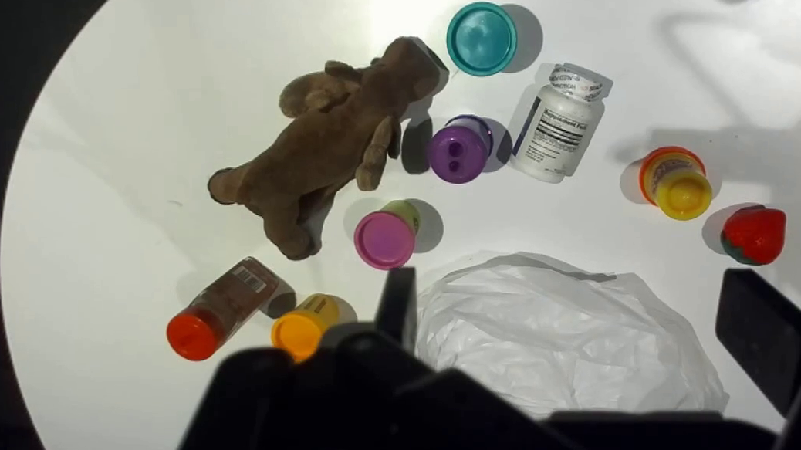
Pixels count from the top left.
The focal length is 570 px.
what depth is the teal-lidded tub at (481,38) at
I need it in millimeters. Close to 401 mm.
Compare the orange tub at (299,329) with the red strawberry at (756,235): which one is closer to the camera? Closer: the red strawberry
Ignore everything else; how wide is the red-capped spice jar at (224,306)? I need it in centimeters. roughly 4.3 cm
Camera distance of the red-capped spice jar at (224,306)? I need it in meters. Approximately 0.476 m.
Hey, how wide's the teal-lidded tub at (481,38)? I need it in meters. Approximately 0.050 m.
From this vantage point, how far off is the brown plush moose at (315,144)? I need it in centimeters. 44.1 cm or so.
